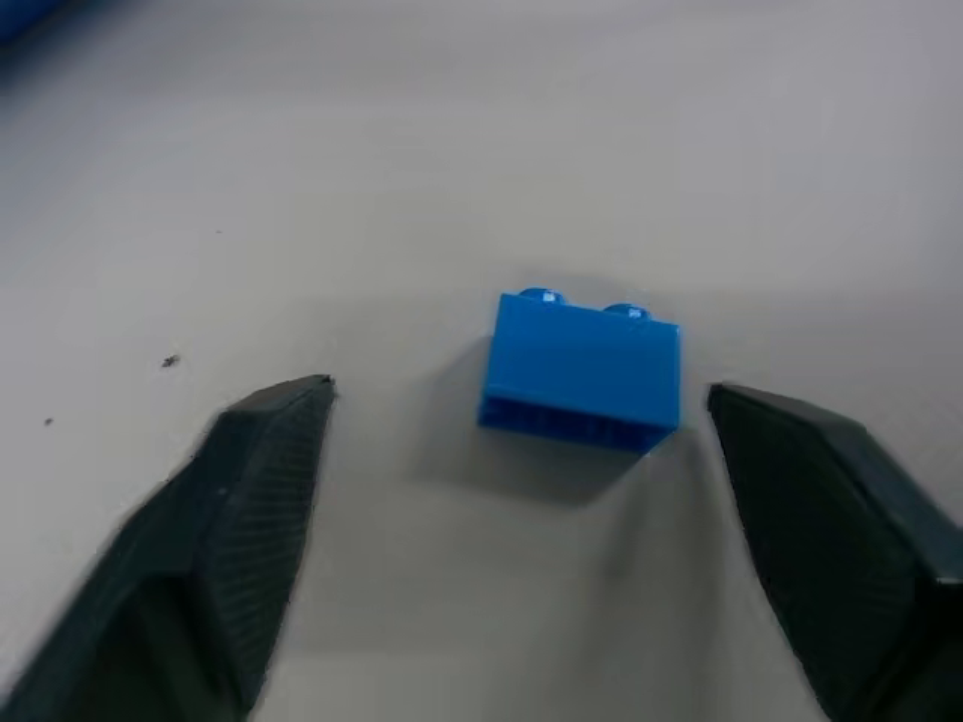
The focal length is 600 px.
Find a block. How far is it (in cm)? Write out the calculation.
Position in the image: (583, 373)
Edge pixels: (489, 353), (680, 388)
Span in the image = sqrt((680 - 489)**2 + (388 - 353)**2) = 194 px
Actual span ~ 3.0 cm
Distance = focal length * actual span / span in the image = 600 * 3.0 / 194 = 9.3 cm
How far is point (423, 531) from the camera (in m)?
0.10
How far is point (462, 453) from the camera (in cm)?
10.5
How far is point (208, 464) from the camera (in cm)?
6.7
